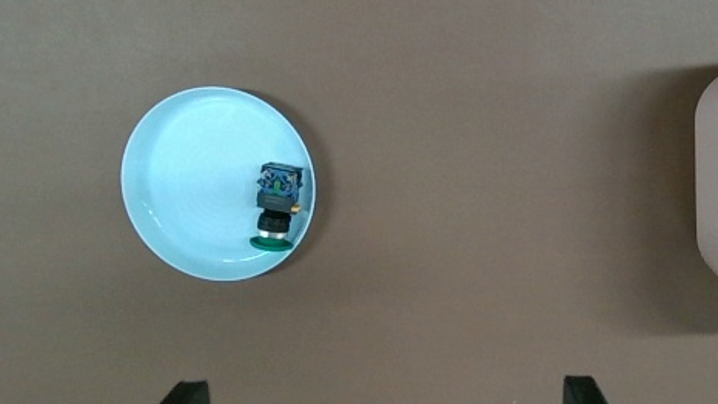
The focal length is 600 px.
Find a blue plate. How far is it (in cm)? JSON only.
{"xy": [199, 148], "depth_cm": 57.3}
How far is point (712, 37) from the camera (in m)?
0.536
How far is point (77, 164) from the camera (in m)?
0.586
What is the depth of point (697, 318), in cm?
57.7
